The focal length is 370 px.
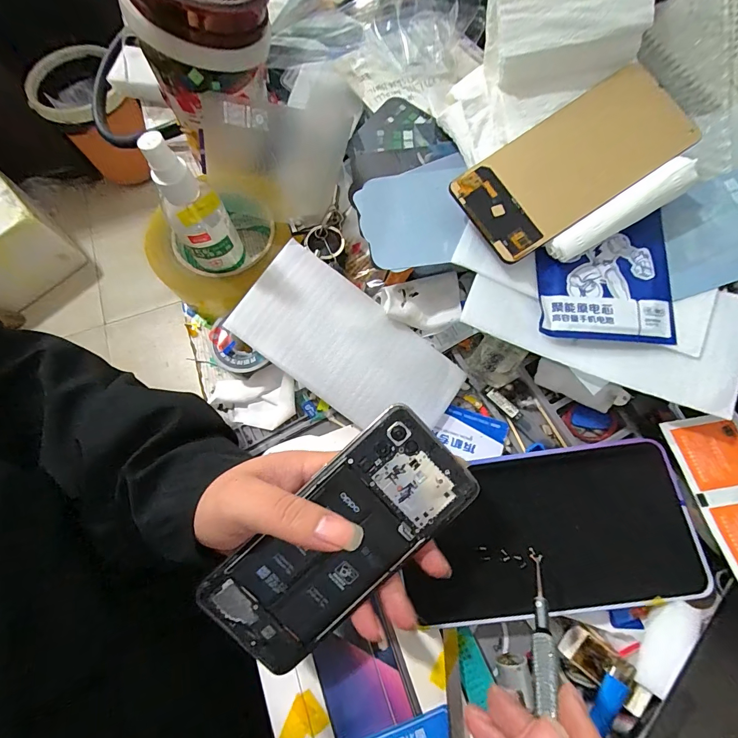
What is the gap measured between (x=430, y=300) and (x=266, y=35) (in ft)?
0.730

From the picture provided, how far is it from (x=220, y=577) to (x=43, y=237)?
1.274 metres

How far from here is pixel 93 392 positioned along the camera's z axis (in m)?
0.243

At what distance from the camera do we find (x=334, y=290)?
0.908ft

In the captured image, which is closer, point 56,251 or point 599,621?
point 599,621

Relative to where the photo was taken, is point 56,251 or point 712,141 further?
point 56,251

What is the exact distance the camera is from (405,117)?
11.82 inches

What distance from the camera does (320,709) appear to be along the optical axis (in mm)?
228

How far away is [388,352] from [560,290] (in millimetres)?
122

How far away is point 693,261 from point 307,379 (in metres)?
0.274

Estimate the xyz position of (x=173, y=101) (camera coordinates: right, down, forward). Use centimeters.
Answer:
(-14.8, -20.1, 27.7)

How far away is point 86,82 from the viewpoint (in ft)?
3.489

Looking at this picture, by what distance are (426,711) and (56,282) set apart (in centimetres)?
140.7

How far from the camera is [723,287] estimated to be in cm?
25.7

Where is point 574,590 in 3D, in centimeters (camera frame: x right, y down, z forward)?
(12.8, 14.0, 23.7)

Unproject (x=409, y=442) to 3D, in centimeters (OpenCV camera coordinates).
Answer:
(2.2, 4.1, 20.7)

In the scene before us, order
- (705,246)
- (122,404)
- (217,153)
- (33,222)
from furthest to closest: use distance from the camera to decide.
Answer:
1. (33,222)
2. (217,153)
3. (705,246)
4. (122,404)

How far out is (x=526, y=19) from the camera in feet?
0.818

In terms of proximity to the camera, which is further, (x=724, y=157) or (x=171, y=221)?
(x=724, y=157)

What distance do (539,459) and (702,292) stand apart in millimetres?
152

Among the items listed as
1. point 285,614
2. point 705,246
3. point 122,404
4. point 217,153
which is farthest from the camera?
point 217,153

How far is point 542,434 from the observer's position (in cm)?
28.9

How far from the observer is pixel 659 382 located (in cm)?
24.4
